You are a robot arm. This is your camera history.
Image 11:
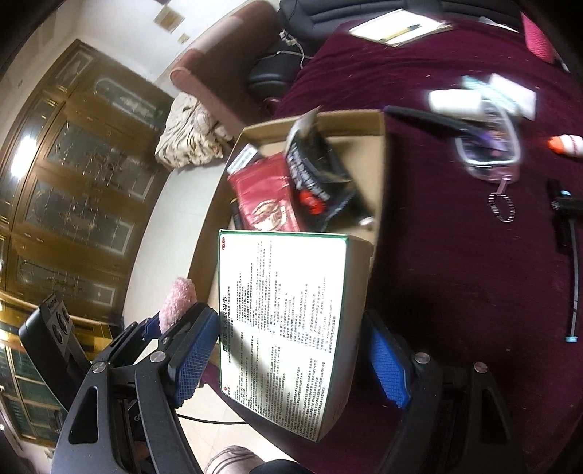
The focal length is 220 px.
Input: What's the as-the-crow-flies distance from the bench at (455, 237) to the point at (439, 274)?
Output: approx. 1.5in
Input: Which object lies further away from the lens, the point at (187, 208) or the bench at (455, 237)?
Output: the point at (187, 208)
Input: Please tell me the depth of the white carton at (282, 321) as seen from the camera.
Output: approx. 3.6in
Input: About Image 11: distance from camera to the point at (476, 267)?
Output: approx. 5.7in
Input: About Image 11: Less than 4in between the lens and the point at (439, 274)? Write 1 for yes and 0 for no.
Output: 0
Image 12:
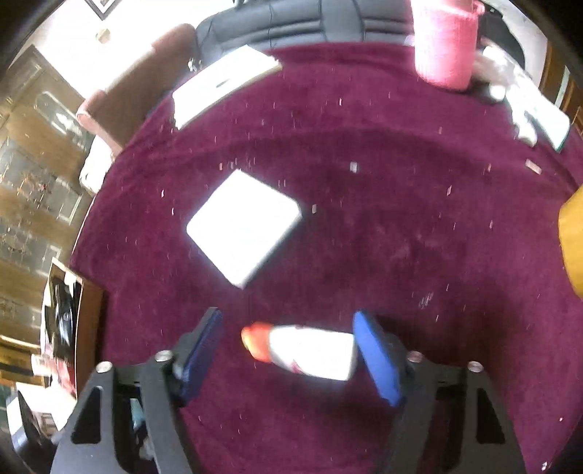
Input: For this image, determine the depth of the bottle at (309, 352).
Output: approx. 4.5in
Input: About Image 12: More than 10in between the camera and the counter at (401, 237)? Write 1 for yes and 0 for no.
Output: 0
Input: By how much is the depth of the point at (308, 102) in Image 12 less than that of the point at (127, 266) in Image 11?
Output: 87.8in
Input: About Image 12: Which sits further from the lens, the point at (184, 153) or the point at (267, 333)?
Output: the point at (184, 153)
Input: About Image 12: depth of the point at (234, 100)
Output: approx. 10.6in
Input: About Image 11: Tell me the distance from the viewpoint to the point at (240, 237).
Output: approx. 4.1in
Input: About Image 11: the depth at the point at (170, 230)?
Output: approx. 82.2in
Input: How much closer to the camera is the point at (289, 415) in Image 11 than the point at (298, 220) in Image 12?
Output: 3.2in
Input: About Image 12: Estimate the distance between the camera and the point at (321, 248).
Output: approx. 6.3in
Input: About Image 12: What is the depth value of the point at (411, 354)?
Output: approx. 3.0in
